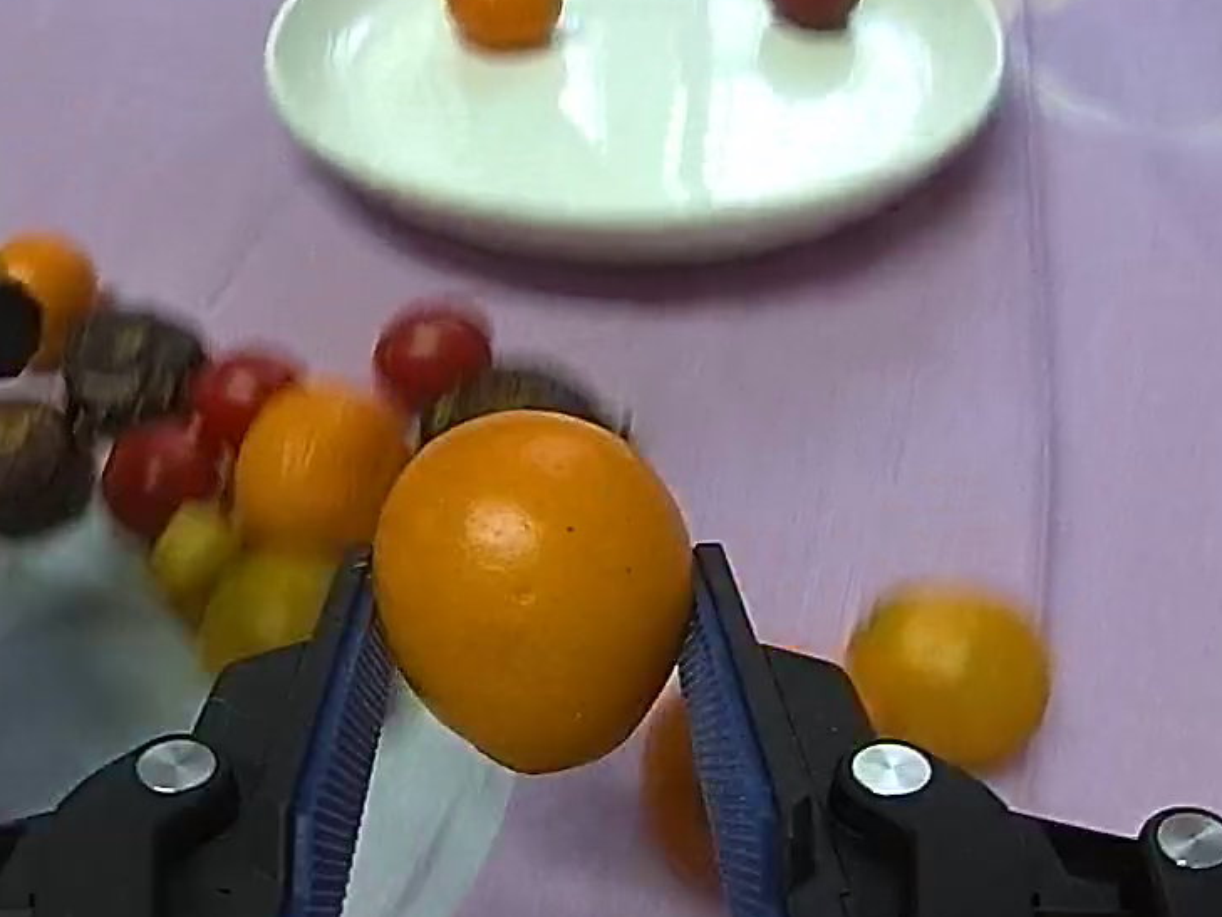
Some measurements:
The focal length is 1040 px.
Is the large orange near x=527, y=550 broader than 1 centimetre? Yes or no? yes
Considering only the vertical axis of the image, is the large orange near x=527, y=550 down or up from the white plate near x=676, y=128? down
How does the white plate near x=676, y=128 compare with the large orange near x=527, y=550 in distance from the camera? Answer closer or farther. farther
